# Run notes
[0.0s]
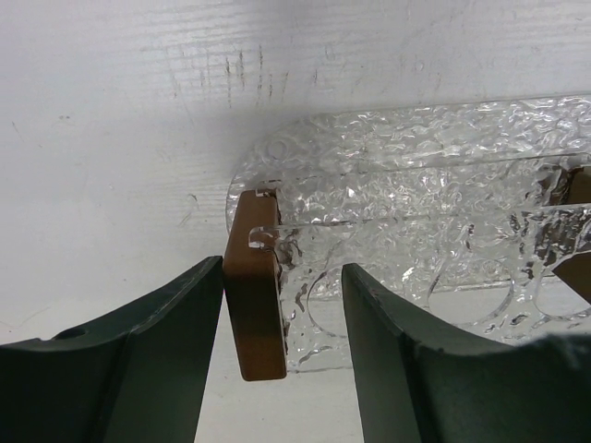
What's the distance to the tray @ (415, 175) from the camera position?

approximately 199 millimeters

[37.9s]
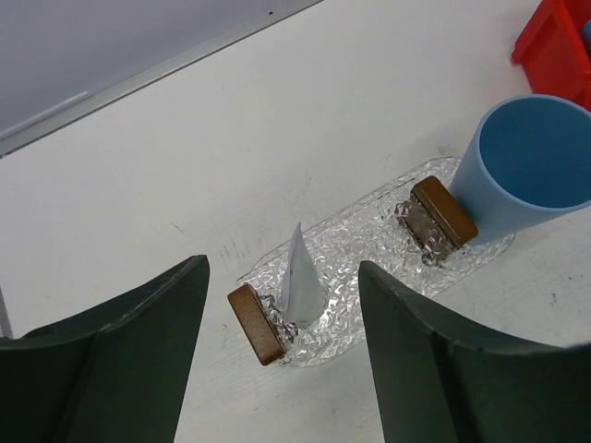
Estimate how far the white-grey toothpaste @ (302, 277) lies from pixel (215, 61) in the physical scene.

approximately 358 millimeters

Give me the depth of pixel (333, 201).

approximately 376 millimeters

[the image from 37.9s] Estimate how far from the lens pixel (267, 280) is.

approximately 307 millimeters

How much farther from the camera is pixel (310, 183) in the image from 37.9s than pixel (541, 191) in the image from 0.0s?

180 millimeters

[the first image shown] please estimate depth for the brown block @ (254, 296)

approximately 131 millimeters

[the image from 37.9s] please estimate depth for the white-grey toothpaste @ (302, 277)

approximately 194 millimeters

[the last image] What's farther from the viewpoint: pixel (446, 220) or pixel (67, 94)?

pixel (67, 94)

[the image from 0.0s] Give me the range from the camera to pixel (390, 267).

approximately 143 millimeters

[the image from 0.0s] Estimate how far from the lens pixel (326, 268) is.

approximately 141 millimeters

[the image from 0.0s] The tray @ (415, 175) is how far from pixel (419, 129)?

approximately 25 millimeters

